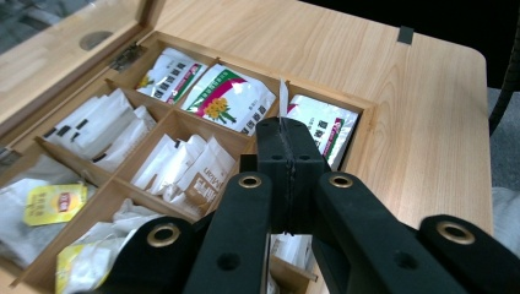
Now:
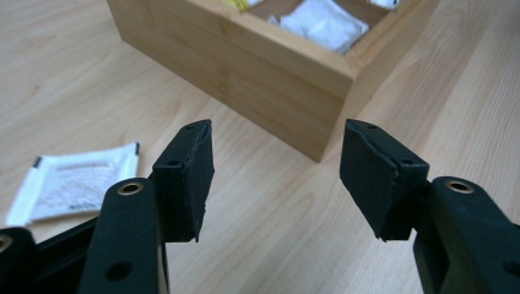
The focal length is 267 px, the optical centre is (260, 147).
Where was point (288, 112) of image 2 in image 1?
out of view
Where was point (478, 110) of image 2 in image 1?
hidden
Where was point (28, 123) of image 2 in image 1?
out of view
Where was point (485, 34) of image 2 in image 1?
[412, 138]
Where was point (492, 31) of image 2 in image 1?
[418, 131]
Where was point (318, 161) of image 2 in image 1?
out of view
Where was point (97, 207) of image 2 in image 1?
out of view
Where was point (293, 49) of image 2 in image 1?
out of view
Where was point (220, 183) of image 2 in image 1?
out of view
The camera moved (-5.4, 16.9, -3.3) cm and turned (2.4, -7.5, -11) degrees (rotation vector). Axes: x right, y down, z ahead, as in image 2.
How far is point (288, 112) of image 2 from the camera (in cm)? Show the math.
Match in image 1: out of view, so can't triangulate
Depth by eye ~ 17.2 cm
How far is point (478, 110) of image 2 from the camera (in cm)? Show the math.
Match in image 1: hidden, so can't triangulate
Depth by eye ~ 22.8 cm
